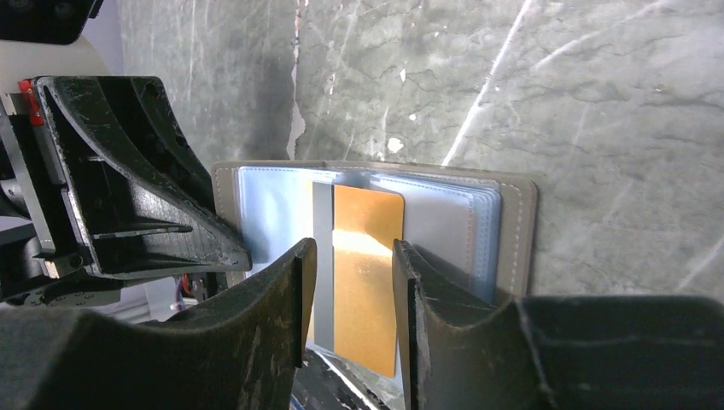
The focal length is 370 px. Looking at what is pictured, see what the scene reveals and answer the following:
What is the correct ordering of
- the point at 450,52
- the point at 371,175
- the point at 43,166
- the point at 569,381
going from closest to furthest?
the point at 569,381 → the point at 450,52 → the point at 371,175 → the point at 43,166

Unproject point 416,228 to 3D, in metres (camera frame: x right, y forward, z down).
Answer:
(0.018, 0.145, 0.010)

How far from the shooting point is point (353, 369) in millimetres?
211

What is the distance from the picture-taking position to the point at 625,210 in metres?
0.10

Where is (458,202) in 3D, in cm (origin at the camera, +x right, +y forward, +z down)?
(3.1, 13.0, 0.0)

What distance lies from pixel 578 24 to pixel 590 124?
2.8cm

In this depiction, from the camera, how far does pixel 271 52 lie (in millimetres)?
227

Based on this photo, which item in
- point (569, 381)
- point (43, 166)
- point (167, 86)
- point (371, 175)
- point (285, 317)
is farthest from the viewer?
point (167, 86)

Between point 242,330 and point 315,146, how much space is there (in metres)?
0.15

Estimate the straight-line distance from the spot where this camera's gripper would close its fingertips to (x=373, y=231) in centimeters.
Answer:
1.3

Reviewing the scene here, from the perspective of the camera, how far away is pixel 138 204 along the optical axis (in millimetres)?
189

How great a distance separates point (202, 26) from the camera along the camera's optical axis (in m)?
0.30

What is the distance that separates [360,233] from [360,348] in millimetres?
57

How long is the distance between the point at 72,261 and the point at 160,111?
9.1cm

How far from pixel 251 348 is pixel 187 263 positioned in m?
0.15

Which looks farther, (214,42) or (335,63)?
(214,42)

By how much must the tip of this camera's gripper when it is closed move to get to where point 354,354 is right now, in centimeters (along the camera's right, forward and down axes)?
(-0.1, 2.9, 5.4)

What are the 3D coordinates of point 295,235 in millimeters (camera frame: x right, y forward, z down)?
(-35, 179, 16)

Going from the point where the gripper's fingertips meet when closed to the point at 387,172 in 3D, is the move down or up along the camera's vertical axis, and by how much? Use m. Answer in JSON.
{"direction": "up", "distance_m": 0.031}

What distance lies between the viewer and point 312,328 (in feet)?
0.62

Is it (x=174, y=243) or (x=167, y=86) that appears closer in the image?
(x=174, y=243)

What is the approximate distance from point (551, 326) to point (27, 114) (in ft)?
0.76

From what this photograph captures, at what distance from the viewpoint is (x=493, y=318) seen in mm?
41

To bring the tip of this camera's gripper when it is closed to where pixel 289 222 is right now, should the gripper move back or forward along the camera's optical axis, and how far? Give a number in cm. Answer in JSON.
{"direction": "forward", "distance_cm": 2.9}

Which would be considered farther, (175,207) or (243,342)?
(175,207)

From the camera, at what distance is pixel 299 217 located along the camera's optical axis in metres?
0.18

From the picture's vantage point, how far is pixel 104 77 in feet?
0.62
